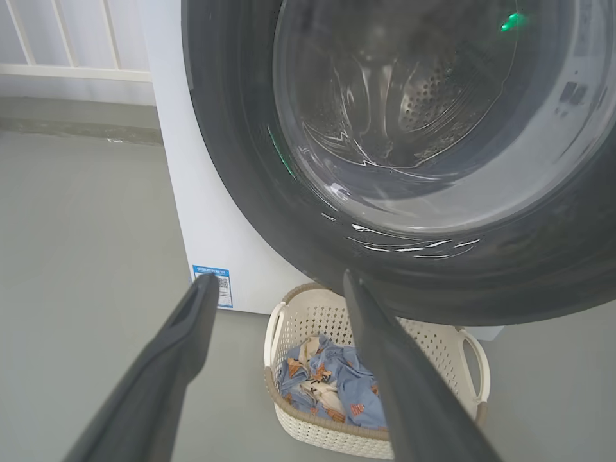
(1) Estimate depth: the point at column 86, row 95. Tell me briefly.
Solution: It's roughly 43.8 inches from the lens.
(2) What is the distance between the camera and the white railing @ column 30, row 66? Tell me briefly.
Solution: Its depth is about 38.1 inches.
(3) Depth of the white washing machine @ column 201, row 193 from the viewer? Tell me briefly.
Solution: Depth: 17.7 inches.
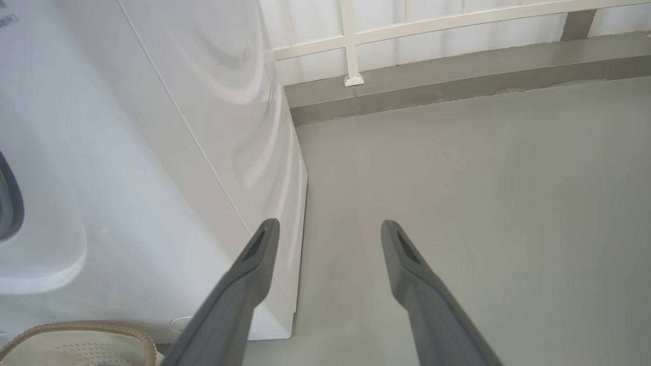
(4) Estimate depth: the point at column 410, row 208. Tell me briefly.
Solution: It's roughly 22.3 inches from the lens.
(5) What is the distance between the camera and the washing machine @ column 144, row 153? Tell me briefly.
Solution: Its depth is about 6.4 inches.
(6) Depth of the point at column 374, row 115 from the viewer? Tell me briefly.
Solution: Depth: 36.1 inches.
